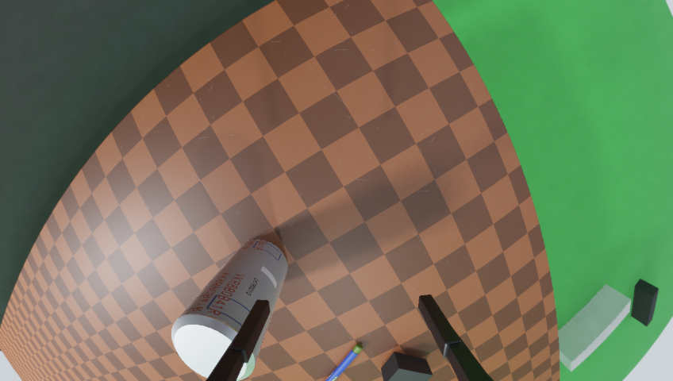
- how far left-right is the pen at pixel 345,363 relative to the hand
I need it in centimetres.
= 0.5 right
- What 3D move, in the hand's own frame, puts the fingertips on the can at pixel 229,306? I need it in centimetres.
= 6.4 left, 1.1 down and 1.2 forward
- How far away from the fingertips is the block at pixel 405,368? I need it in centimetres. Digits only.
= 20.1
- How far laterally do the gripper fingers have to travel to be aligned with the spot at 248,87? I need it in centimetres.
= 8.5 left
